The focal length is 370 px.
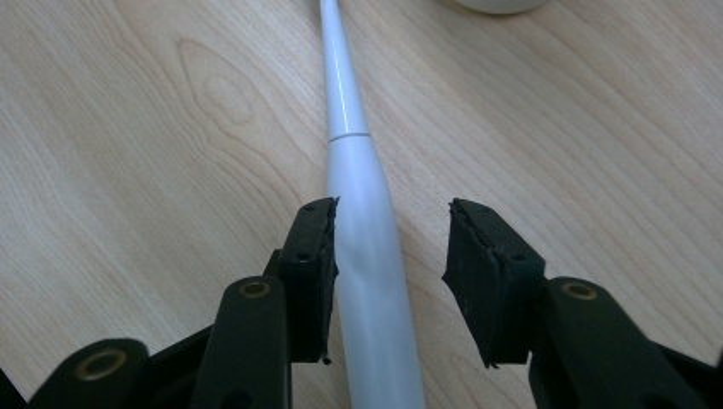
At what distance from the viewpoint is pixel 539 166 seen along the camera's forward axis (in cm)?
14.8

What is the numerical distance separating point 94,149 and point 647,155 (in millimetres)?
221

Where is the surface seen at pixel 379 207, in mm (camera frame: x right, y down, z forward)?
(6, 1, 130)

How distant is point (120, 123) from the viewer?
0.484 ft

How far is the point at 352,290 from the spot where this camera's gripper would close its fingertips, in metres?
0.030

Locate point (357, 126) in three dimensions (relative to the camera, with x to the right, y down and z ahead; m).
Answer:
(-0.001, -0.028, 0.135)

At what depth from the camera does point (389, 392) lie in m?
0.123

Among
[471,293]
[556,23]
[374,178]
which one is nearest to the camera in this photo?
[471,293]

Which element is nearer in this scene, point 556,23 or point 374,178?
point 374,178

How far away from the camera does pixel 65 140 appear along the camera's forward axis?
0.146m

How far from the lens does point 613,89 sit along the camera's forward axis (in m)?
0.151

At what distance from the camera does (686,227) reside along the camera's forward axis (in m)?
0.146

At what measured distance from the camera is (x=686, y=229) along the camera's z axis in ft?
0.480

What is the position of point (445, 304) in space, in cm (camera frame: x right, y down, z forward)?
(3.3, 3.9, 14.3)

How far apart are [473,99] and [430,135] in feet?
0.075

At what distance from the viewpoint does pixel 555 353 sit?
2.40 inches

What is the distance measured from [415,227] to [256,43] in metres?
0.098

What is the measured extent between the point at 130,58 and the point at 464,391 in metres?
0.187

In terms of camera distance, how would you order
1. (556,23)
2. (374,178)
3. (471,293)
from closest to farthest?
1. (471,293)
2. (374,178)
3. (556,23)

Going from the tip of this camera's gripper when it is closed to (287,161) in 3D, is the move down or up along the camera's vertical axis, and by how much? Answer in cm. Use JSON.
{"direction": "up", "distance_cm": 2.4}

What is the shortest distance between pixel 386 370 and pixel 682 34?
0.589ft

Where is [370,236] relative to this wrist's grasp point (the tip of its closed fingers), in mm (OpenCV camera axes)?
(-5, 4, 15)

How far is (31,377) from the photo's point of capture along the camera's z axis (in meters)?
0.138

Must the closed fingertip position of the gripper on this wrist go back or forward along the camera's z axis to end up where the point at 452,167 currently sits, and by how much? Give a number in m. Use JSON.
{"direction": "forward", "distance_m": 0.035}

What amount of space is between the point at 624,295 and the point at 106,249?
0.203m

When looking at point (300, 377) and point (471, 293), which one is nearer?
point (471, 293)
